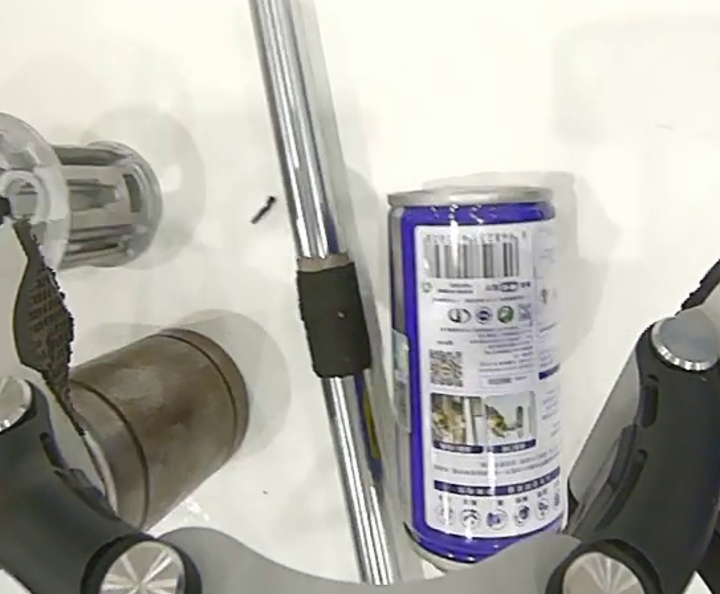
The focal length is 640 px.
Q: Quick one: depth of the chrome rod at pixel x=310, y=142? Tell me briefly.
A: Measured from the camera, the chrome rod at pixel x=310, y=142 is 19.7 centimeters away.
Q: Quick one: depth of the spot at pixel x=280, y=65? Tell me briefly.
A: Measured from the camera, the spot at pixel x=280, y=65 is 19.2 centimeters away.
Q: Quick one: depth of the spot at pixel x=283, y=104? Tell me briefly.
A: Measured from the camera, the spot at pixel x=283, y=104 is 19.4 centimeters away.
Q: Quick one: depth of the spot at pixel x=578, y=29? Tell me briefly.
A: Measured from the camera, the spot at pixel x=578, y=29 is 17.4 centimeters away.
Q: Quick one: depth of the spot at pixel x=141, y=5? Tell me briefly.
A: Measured from the camera, the spot at pixel x=141, y=5 is 21.3 centimeters away.
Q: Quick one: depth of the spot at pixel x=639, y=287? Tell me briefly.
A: Measured from the camera, the spot at pixel x=639, y=287 is 18.4 centimeters away.
